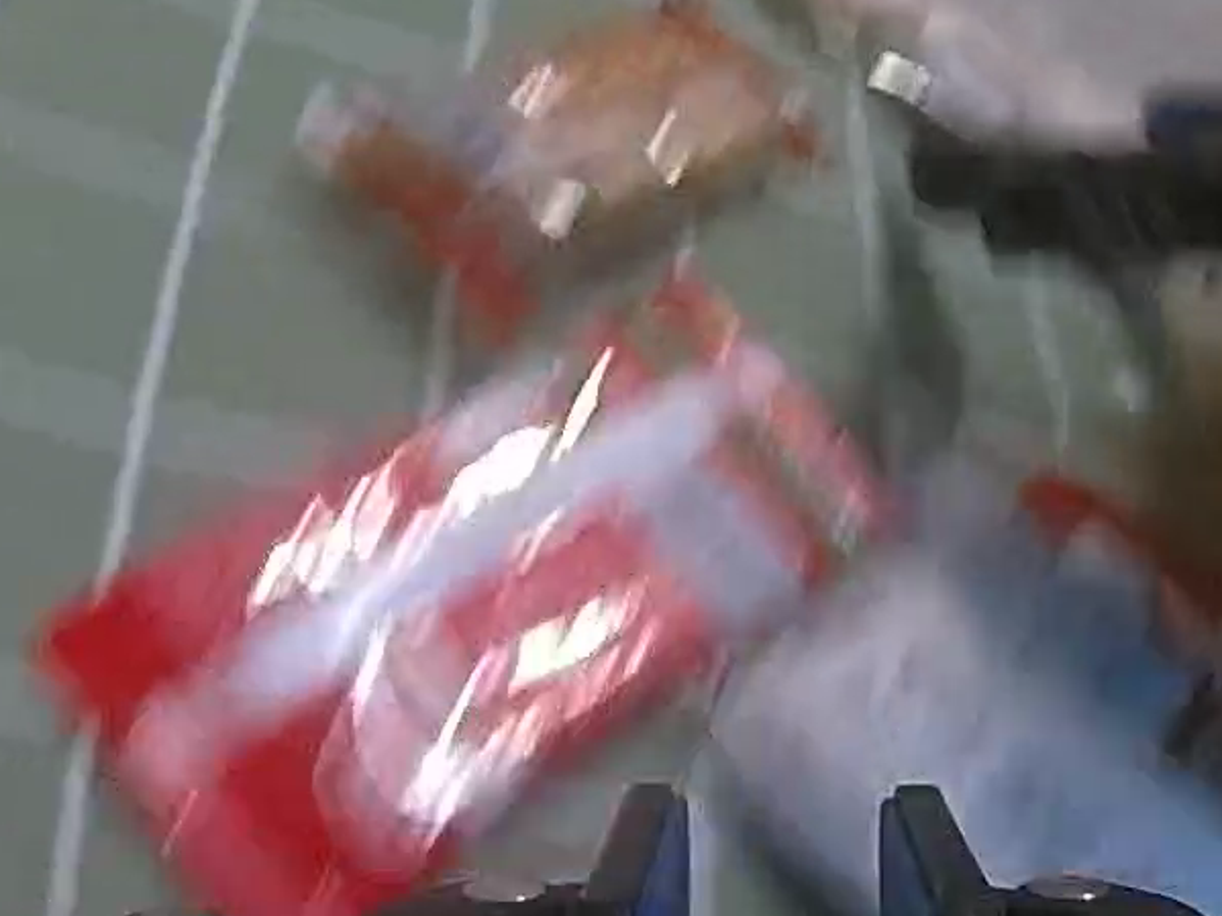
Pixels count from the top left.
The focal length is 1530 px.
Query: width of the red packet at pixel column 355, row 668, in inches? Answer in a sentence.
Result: A gripper closing on the red packet at pixel column 355, row 668 needs an opening of about 2.2in.
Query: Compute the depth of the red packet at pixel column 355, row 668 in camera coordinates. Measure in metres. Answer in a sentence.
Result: From where the picture was taken, the red packet at pixel column 355, row 668 is about 0.211m away.
